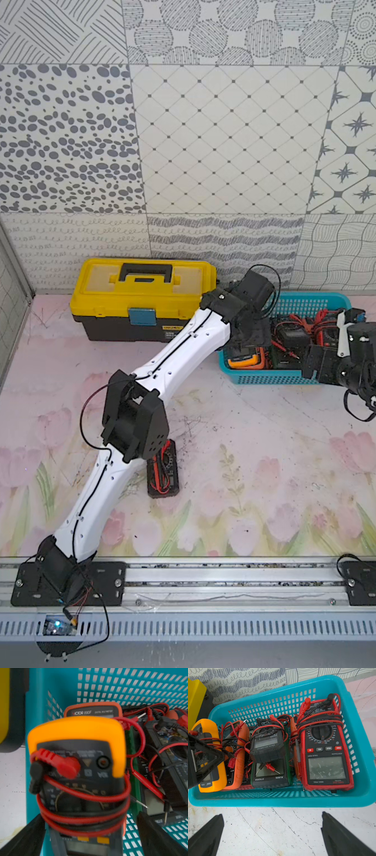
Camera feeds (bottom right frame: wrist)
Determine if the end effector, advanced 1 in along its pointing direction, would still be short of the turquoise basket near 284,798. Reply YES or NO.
YES

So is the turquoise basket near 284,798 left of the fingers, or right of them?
right

